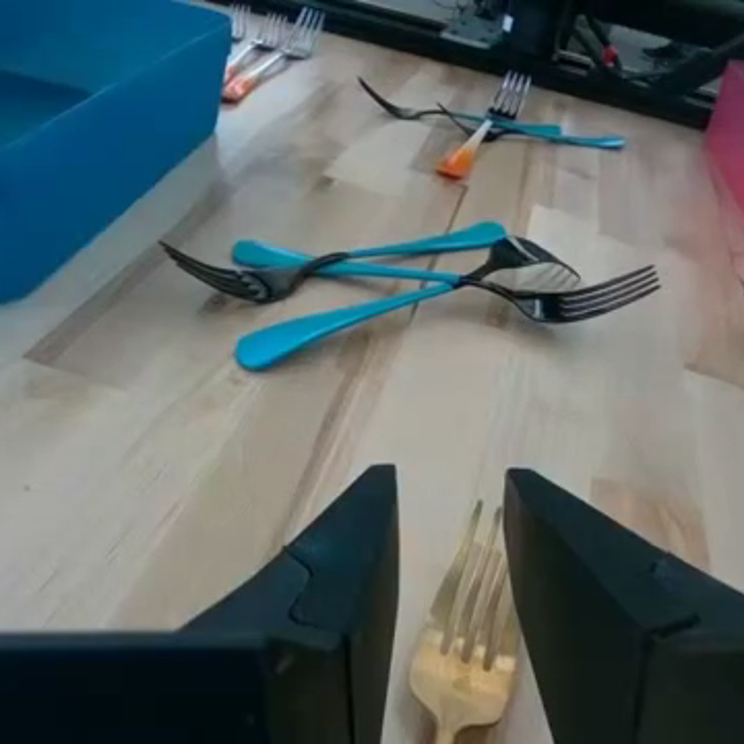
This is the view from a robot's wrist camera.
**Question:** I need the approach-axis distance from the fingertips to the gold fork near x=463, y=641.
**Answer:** 0.060 m

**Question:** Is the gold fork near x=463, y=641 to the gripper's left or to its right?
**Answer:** Right

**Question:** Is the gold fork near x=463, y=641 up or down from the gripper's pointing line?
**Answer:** Down

